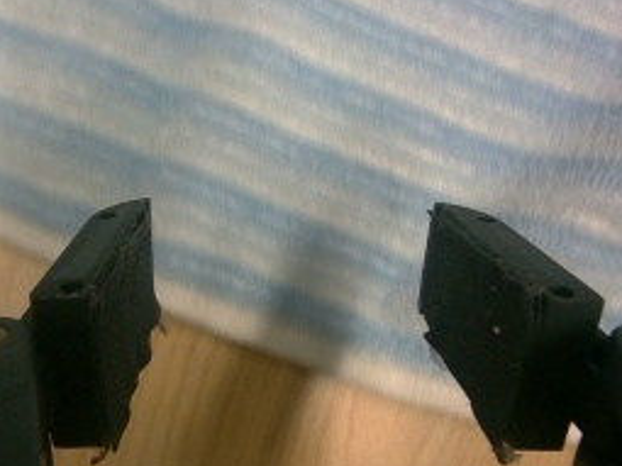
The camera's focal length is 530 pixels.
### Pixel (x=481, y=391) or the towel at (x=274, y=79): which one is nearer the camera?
Pixel (x=481, y=391).

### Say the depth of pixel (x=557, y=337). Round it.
8 cm.

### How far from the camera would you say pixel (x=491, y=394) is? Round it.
8 cm.

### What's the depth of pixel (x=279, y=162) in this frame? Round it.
14 cm.

